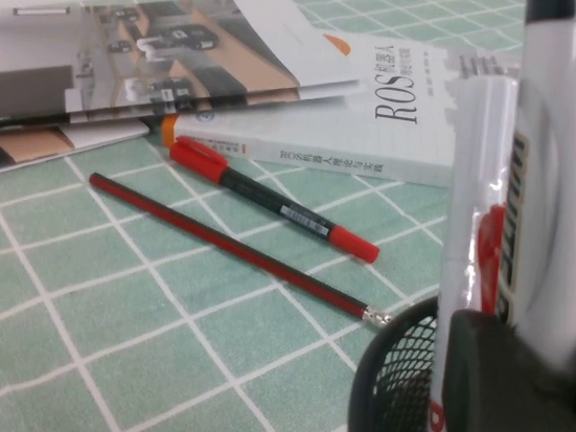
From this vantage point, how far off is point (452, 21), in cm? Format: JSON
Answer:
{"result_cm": 62.8}
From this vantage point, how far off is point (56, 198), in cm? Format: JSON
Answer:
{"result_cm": 35.4}
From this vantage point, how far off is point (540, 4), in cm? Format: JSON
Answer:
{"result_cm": 10.1}
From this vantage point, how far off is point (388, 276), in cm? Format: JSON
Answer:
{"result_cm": 32.7}
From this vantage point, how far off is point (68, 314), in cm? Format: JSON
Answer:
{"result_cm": 28.5}
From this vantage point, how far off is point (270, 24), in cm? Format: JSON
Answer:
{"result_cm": 54.6}
